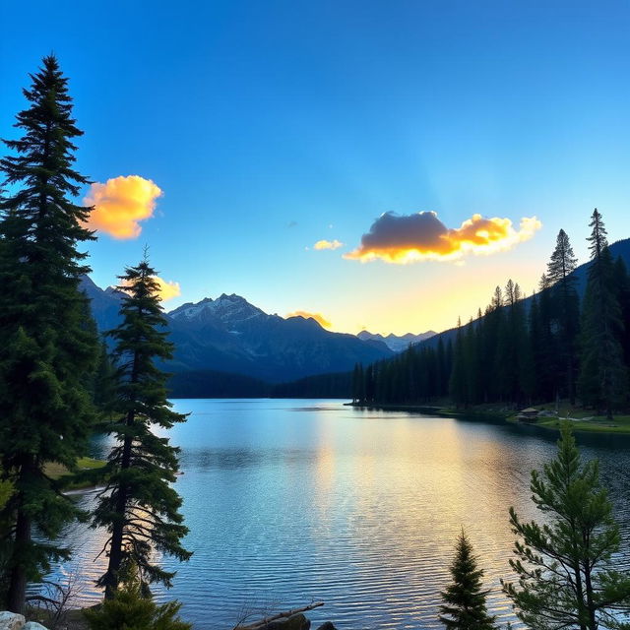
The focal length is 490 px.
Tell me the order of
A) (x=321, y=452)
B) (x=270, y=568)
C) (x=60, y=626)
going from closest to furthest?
(x=60, y=626), (x=270, y=568), (x=321, y=452)

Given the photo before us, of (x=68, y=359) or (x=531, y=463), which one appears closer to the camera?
(x=68, y=359)

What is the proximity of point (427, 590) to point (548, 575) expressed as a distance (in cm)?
620

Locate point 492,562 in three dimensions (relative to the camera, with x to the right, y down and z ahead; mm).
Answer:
(9454, 13173, 25891)

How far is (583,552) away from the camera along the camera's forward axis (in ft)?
45.2

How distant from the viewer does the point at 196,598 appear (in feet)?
73.9

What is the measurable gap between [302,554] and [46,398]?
17161mm

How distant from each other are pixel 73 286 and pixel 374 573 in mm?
19895

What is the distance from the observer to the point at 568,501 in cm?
1417

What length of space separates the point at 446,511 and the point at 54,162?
3388 cm

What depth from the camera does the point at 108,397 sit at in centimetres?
2109

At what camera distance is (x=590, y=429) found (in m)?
74.2

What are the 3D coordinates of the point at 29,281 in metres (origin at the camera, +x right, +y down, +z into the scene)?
(-10.61, -1.26, 18.05)

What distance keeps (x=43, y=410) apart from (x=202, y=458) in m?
51.9

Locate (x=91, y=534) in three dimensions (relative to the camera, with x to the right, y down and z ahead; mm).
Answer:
(-15202, 14868, 33031)

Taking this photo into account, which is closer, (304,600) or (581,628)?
(581,628)

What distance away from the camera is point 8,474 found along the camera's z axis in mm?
18281

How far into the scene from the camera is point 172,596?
22.7 meters

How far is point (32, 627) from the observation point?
1041 cm

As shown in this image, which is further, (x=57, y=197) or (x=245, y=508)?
(x=245, y=508)

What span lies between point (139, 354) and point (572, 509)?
17.4 metres

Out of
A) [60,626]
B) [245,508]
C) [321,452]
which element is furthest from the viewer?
[321,452]

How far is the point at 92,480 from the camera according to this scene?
19.9 m
